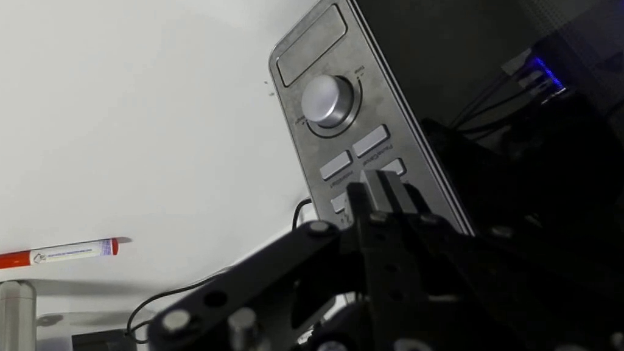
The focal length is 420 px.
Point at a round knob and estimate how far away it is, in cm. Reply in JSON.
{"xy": [326, 98], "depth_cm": 24.5}
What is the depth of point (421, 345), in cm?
7.4
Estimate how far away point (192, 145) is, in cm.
41.3
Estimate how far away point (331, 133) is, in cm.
25.3
